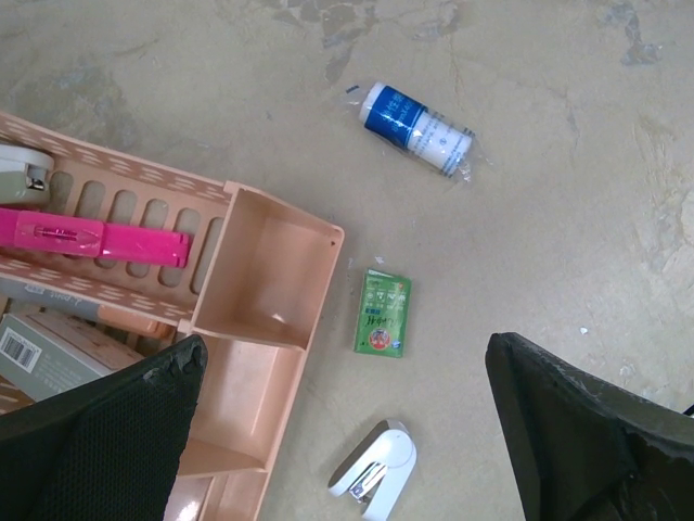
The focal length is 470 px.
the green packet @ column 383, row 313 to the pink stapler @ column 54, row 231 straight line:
22.4 cm
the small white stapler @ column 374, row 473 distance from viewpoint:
31.1 cm
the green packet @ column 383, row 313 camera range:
32.6 cm
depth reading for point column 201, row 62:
36.1 cm
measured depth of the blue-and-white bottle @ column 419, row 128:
32.5 cm
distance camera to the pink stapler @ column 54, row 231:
31.7 cm
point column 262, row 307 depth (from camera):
34.3 cm
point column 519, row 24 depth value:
36.2 cm
